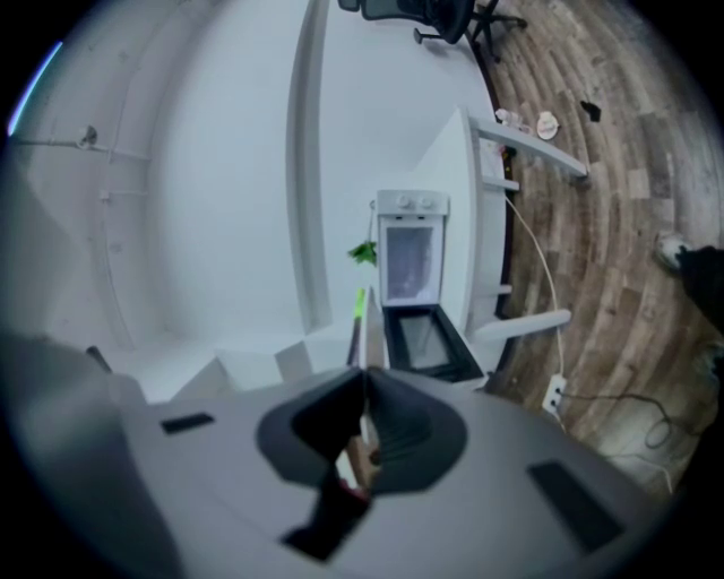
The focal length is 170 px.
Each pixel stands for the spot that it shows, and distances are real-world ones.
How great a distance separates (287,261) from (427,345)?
86.5 centimetres

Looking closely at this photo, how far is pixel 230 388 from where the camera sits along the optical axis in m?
1.061

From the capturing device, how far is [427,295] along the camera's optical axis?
0.673 m

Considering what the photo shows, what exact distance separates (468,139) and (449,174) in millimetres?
136

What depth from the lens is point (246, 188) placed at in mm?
845

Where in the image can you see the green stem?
(358, 305)

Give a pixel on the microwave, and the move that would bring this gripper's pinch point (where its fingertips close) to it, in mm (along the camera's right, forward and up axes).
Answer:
(410,262), offset (203, 625, 156)

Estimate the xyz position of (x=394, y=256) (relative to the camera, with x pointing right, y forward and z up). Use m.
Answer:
(0.123, 0.710, 0.128)

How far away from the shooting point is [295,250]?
1.009 metres

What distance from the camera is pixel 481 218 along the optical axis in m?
0.422

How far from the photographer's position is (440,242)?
58.3cm

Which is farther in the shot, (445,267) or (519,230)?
(519,230)

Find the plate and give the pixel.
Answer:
(363, 329)

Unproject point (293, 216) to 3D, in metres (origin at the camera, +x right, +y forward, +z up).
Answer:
(-0.441, 0.964, 0.430)

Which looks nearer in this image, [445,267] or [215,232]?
[445,267]

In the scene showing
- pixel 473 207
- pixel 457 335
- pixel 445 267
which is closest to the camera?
pixel 473 207

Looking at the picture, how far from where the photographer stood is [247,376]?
99.4 cm

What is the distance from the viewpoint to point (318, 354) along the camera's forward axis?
1.087 meters

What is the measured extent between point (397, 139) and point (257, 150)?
0.879m

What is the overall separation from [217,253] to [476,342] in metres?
1.581
